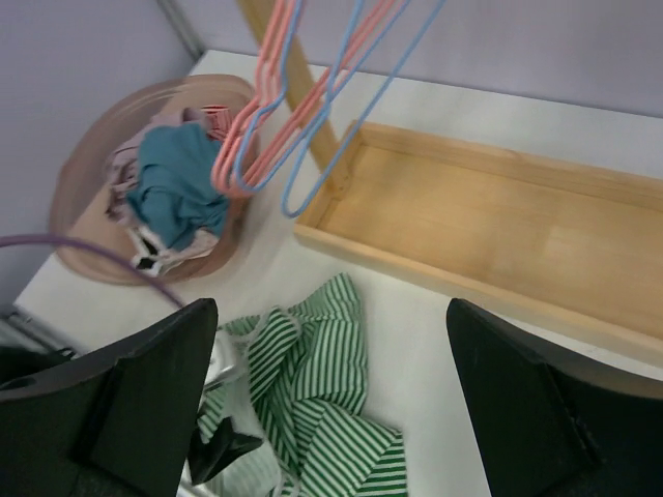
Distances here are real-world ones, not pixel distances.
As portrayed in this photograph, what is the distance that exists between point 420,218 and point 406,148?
5.24 inches

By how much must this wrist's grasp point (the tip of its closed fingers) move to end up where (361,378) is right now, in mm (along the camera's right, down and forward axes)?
(35, 148, 390)

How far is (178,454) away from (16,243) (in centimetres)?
86.7

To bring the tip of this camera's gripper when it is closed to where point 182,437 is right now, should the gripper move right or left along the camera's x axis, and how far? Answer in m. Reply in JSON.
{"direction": "left", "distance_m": 0.042}

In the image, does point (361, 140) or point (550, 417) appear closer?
point (550, 417)

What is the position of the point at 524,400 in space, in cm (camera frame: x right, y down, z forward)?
(4.2, 3.3, 8.9)

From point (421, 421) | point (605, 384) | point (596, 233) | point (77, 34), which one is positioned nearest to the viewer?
point (605, 384)

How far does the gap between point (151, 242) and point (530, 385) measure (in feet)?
2.328

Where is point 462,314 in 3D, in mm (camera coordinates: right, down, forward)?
(41, 20, 132)

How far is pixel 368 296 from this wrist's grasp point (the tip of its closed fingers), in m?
0.468

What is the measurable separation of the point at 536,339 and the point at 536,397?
0.019m

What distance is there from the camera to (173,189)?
609mm

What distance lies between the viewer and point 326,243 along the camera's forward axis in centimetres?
61.7

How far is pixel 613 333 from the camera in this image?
47.0cm

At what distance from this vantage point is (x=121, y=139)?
785mm

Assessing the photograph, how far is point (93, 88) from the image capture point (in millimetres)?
813

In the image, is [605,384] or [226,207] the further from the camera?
[226,207]

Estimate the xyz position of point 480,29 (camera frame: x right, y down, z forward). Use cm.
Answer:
(23.1, -35.8, 64.2)

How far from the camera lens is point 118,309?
0.700 m

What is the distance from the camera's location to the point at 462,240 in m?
0.613

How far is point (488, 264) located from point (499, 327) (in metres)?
0.510

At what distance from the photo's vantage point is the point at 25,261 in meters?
0.799

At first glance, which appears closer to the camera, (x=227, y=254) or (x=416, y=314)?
(x=416, y=314)

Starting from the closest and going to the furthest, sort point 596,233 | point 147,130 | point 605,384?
point 605,384
point 596,233
point 147,130

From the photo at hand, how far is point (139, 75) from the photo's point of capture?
89.2 centimetres

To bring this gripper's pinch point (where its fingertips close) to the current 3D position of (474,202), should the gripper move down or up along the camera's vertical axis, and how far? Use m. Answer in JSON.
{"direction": "up", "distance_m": 0.099}

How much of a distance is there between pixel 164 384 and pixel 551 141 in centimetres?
72.0
